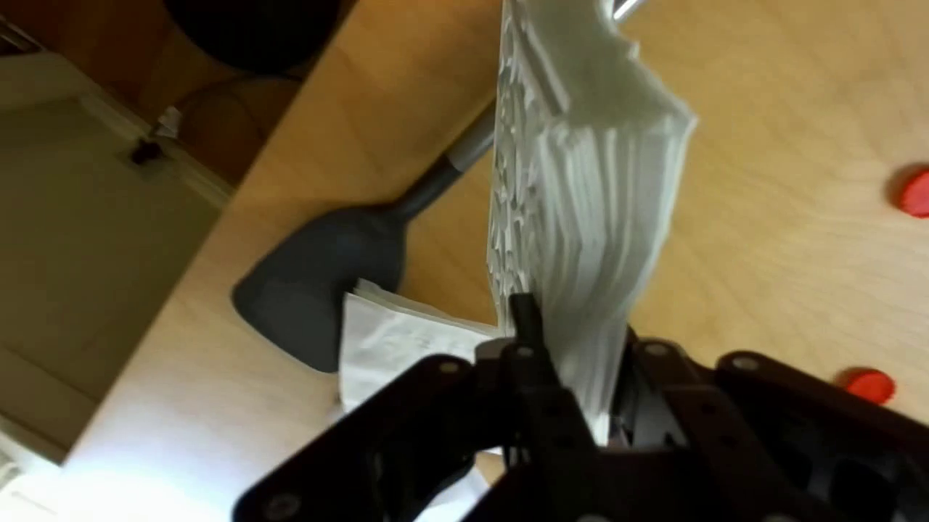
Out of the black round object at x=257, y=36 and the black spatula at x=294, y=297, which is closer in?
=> The black spatula
